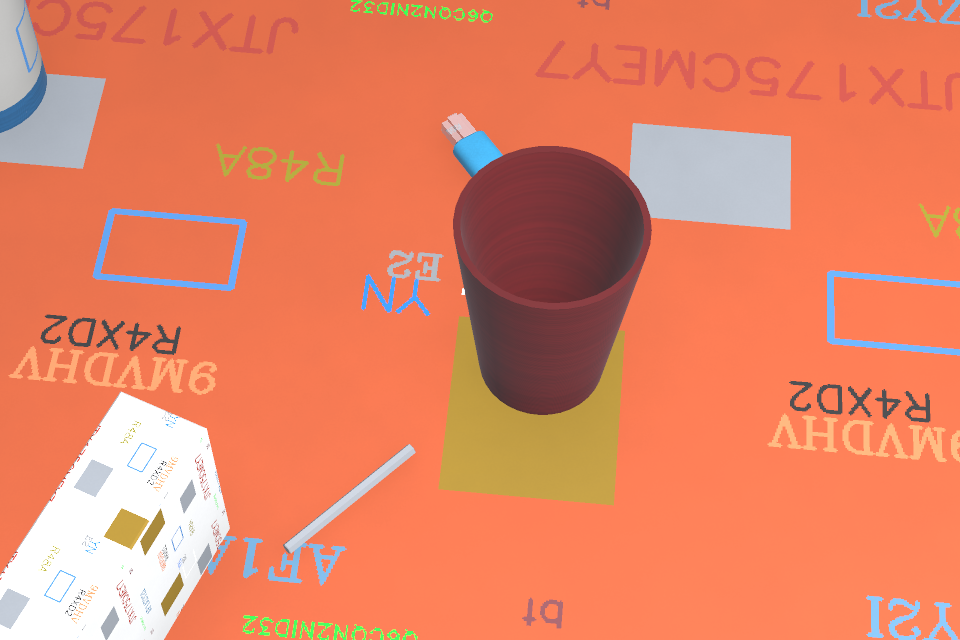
The plug at (469, 144) appears at a camera distance of 886 mm.
The camera's distance to the cup at (548, 255) comes out to 818 mm.
The distance separating the cup at (548, 255) and point (40, 497) is roughly 243 mm.
Relative to the camera, point (19, 68) sits at a depth of 879 mm.
A straight line from the plug at (469, 144) to point (173, 315) would be 162 mm long.
In this image, the depth of point (40, 497) is roughly 798 mm.
The depth of point (561, 252) is 815 mm.
A straight line from point (561, 252) to point (440, 261) would be 74 mm long.
